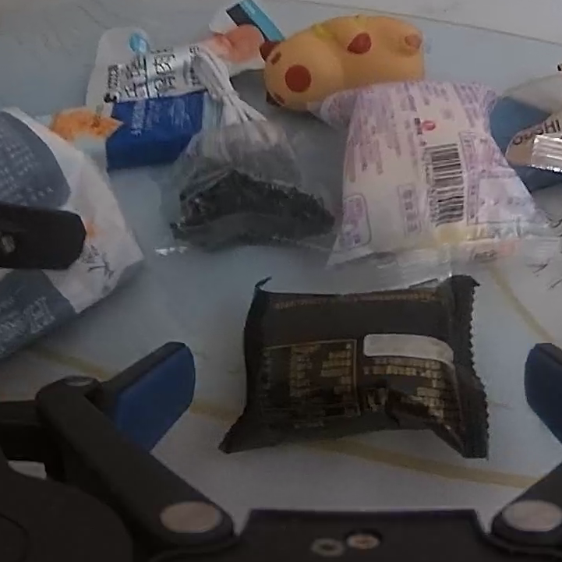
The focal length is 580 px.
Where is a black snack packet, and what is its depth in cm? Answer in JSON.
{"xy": [370, 361], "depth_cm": 14.5}
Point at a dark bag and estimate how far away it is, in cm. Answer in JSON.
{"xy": [245, 189], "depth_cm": 19.8}
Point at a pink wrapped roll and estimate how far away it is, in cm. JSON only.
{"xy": [425, 166], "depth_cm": 19.2}
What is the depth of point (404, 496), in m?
0.15
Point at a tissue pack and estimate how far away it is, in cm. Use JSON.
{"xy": [12, 166], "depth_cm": 17.5}
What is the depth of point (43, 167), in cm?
18.2
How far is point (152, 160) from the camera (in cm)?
24.3
